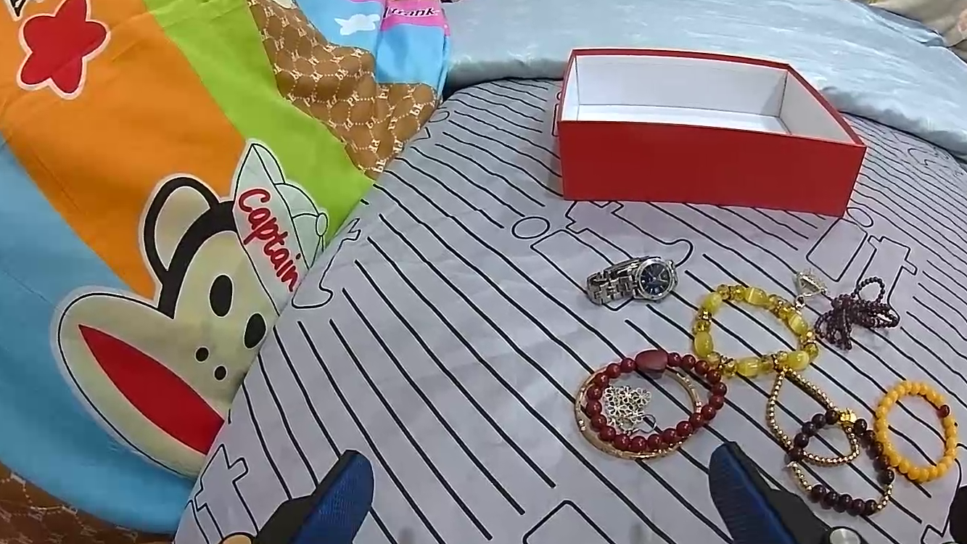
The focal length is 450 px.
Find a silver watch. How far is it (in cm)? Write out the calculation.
Location: (647, 279)
Endpoints: (586, 283), (676, 276)
Size in pixels = √((676 - 586)² + (283 - 276)²) = 90 px
Real size ≈ 5.4 cm
Distance = focal length · real size / size in pixels = 450 · 5.4 / 90 = 27.0 cm
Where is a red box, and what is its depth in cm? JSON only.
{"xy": [651, 125], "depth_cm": 26.4}
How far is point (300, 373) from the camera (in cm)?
24.5
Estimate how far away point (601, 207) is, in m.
0.316
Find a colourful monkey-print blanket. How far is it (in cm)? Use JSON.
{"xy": [200, 46], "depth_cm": 20.5}
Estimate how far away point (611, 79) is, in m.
0.403
